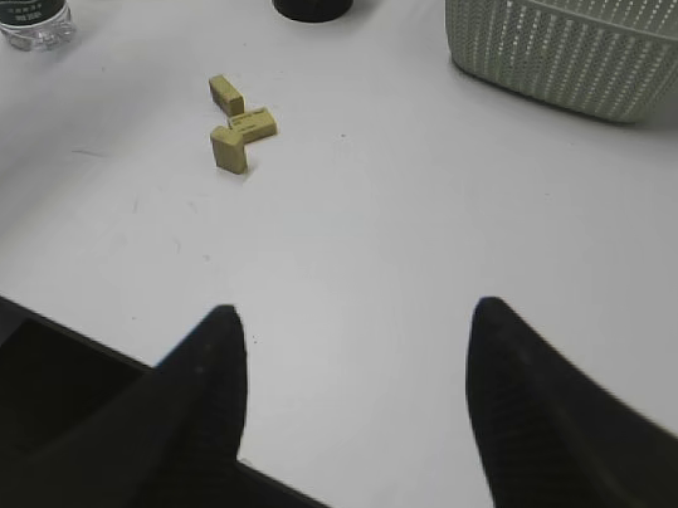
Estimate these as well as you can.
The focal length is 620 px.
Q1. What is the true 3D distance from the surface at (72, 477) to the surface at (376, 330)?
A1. about 31 centimetres

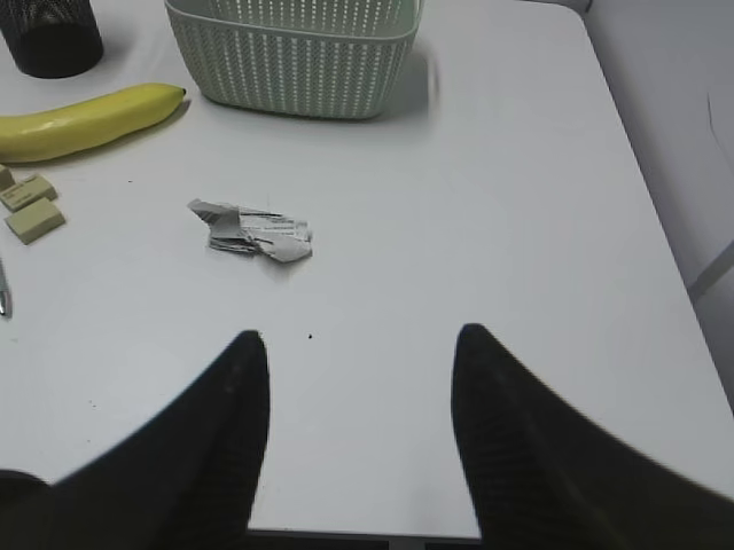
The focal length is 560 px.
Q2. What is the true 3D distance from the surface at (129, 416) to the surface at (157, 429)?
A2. about 28 centimetres

